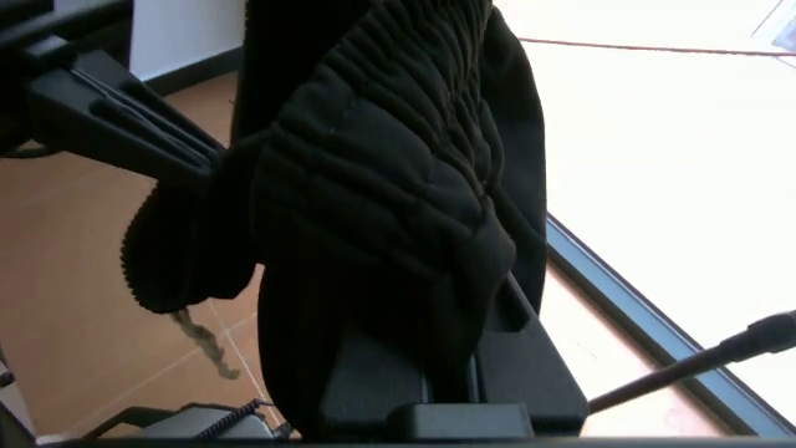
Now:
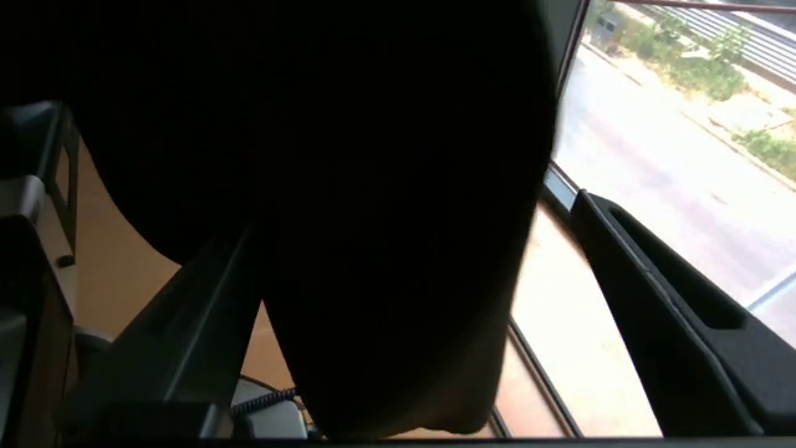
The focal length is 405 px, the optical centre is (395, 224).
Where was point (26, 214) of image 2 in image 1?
out of view
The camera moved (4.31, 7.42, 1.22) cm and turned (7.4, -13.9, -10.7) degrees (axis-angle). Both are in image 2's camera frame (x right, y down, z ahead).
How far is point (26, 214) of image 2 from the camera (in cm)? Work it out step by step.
Same point in image 1: out of view, so can't triangulate
Depth ~ 32.4 cm
